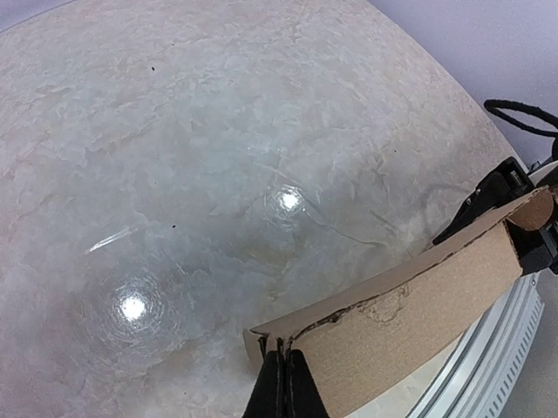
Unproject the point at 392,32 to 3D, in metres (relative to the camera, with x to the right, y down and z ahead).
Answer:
(0.231, -0.363, 0.530)

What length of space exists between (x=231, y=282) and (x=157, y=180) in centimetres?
11.2

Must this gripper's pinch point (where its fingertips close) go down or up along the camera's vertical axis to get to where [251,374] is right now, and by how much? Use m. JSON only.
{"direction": "down", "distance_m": 0.078}

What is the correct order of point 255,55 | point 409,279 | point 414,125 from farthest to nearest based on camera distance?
1. point 414,125
2. point 255,55
3. point 409,279

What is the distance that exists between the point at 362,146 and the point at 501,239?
213 mm

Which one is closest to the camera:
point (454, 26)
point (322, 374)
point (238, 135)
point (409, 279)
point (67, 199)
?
point (322, 374)

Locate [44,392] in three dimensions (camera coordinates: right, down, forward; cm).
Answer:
(-18.1, 14.1, 15.8)

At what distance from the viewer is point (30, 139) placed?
235mm

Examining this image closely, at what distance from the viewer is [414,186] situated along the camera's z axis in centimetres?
35.0

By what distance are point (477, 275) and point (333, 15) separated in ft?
1.70

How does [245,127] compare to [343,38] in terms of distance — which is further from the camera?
[343,38]

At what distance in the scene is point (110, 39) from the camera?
12.42 inches

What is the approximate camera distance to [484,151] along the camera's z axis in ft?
1.47

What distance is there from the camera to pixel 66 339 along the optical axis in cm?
18.3

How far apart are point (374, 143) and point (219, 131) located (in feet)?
0.61

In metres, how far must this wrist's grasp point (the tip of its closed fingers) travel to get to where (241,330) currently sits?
0.14

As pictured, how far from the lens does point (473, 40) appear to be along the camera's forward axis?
504 millimetres

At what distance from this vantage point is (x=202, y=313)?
226mm

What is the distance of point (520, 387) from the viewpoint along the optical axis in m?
0.27

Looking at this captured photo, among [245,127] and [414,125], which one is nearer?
[245,127]

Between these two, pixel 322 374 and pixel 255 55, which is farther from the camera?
pixel 255 55

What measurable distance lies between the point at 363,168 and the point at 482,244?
7.54 inches

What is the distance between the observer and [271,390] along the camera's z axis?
0.226 ft

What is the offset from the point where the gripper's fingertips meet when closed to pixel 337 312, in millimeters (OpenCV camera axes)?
(23, -8, 29)

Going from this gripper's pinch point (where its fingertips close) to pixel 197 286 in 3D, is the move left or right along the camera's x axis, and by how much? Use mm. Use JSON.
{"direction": "left", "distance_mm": 67}

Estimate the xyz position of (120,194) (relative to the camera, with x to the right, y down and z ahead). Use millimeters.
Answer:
(-139, -13, 245)

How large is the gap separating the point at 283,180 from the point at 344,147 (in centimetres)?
9.2
